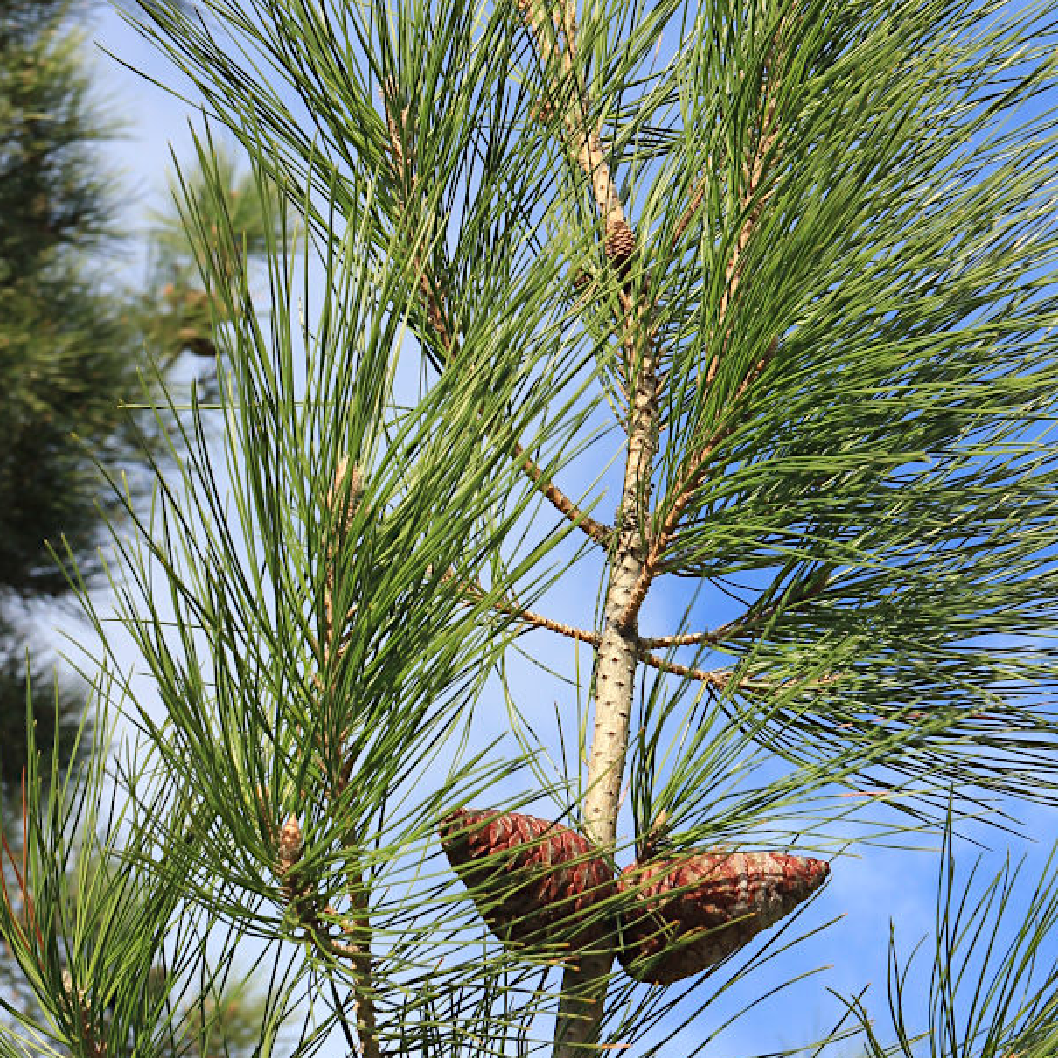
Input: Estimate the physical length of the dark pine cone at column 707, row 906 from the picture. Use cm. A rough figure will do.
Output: 7
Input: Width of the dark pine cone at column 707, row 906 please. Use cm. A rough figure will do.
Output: 4
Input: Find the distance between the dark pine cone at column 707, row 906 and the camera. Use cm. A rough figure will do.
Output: 89
